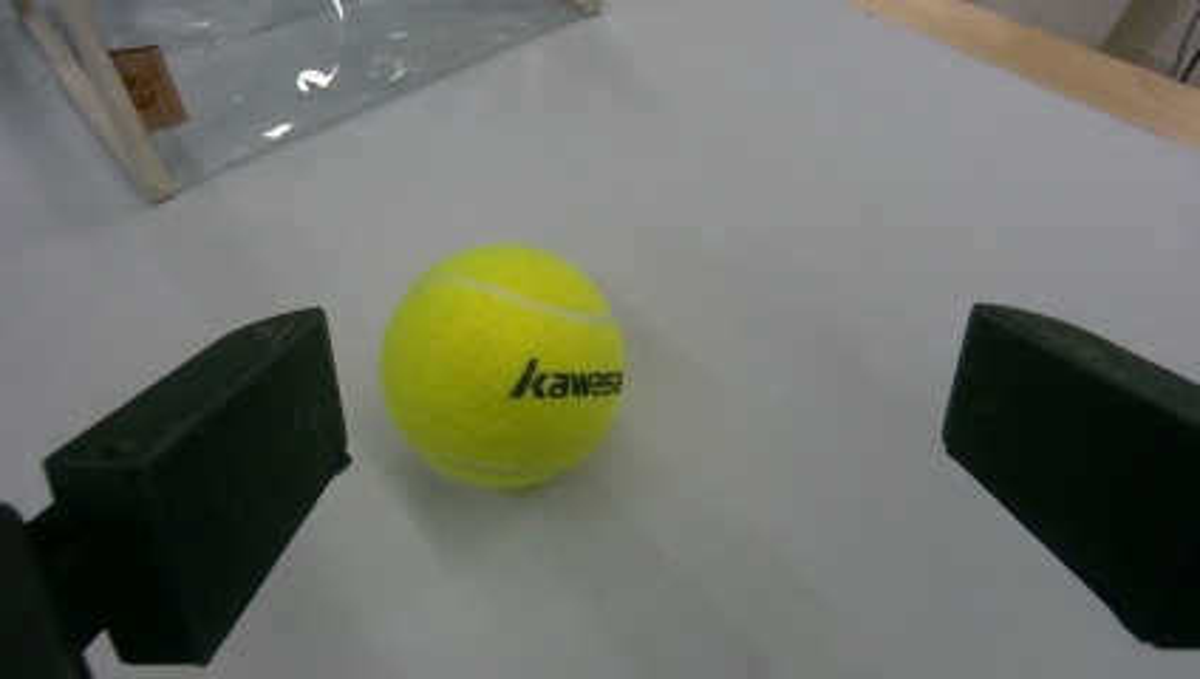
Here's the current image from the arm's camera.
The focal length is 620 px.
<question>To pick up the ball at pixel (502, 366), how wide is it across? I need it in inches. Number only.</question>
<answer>2.4</answer>
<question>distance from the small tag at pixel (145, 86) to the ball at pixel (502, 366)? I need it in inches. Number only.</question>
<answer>8.3</answer>
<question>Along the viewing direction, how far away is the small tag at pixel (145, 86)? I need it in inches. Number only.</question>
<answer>9.4</answer>
